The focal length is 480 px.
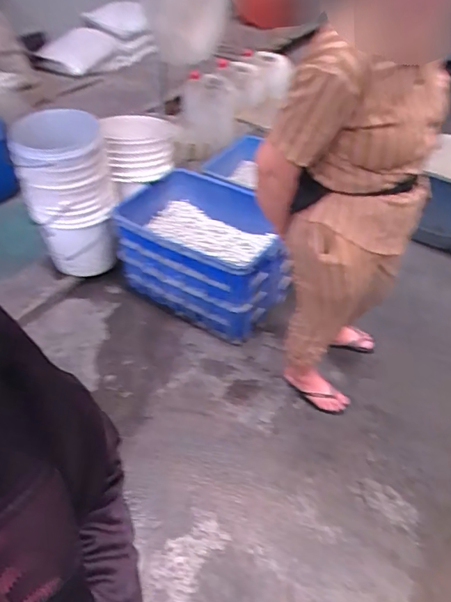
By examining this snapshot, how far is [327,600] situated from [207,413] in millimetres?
617

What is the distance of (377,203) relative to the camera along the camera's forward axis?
3.353 ft

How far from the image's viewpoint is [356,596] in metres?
1.21

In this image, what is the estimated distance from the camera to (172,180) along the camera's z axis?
1.91 m

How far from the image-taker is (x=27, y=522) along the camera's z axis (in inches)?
8.57

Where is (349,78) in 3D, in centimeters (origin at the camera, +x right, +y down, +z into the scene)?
(20.4, -36.5, 78.6)

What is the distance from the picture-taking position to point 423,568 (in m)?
1.25

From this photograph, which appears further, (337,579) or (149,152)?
(149,152)

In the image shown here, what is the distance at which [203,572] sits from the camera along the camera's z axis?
1255 millimetres

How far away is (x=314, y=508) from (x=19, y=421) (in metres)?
1.33

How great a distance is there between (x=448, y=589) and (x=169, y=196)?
5.293 feet

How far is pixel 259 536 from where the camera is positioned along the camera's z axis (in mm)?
1320

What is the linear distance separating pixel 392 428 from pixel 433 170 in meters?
1.04

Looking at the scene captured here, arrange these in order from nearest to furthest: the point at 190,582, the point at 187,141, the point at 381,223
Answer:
1. the point at 381,223
2. the point at 190,582
3. the point at 187,141

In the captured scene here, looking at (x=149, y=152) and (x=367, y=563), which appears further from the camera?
(x=149, y=152)

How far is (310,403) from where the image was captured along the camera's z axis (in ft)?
5.27

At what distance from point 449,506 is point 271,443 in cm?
52.7

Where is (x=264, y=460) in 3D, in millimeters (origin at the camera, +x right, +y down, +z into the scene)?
(120, 489, 1466)

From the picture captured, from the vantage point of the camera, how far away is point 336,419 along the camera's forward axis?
1.57m

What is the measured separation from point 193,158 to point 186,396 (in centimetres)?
122.8

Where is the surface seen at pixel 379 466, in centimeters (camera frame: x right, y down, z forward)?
(47.0, 50.3, 146.0)

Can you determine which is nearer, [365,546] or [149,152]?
[365,546]

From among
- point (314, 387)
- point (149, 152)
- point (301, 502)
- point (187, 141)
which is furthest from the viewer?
point (187, 141)
